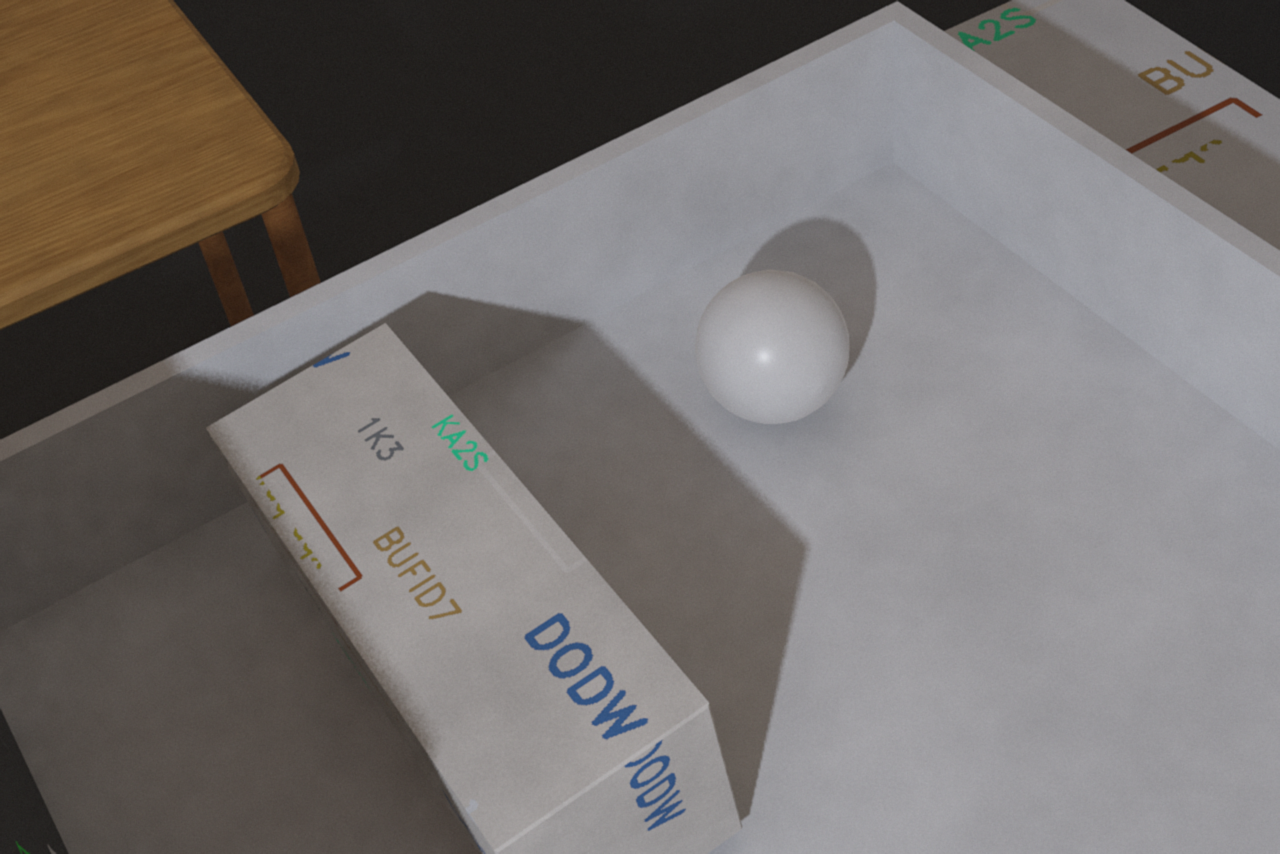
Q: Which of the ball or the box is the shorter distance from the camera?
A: box
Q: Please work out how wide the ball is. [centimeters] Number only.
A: 5
